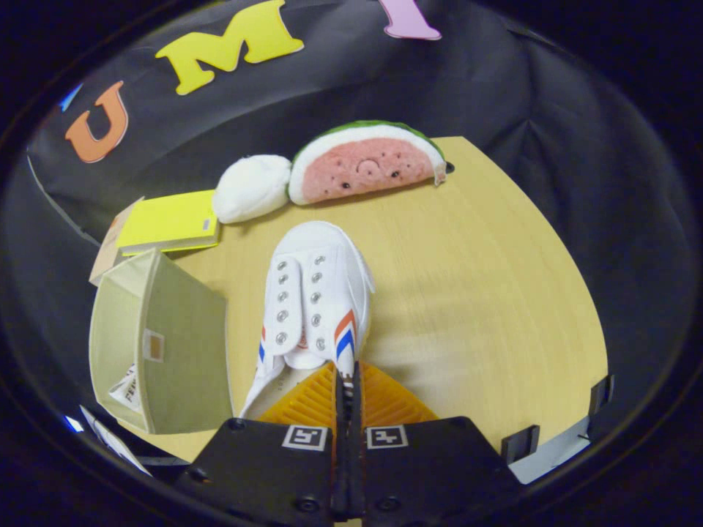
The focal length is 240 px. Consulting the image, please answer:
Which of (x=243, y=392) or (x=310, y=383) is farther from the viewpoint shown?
(x=243, y=392)

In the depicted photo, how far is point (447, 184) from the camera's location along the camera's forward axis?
0.27 metres

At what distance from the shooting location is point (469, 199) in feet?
0.80

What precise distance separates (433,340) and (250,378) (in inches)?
6.11

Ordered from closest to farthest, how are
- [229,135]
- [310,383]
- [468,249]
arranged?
[310,383], [468,249], [229,135]

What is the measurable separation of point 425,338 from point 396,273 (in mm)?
71

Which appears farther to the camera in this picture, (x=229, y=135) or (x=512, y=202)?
(x=229, y=135)

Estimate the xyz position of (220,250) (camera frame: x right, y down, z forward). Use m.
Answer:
(-0.178, -0.021, 0.287)

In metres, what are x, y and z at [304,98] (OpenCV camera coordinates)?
(-0.067, -0.278, 0.255)

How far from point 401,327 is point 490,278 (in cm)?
9.1

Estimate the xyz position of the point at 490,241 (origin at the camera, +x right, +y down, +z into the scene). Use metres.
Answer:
(0.135, -0.026, 0.201)

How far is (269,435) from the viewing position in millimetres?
53

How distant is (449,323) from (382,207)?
0.552ft

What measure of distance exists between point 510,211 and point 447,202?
0.08 metres

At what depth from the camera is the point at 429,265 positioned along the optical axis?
0.659 ft

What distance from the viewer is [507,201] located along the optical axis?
22.9 centimetres

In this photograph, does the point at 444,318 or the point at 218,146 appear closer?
the point at 444,318

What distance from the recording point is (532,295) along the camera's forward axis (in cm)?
15.4

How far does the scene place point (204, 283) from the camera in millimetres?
256

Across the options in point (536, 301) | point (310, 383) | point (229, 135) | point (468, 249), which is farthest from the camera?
point (229, 135)

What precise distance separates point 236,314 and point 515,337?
253 mm

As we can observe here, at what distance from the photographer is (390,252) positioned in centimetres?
22.1

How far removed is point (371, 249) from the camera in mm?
229
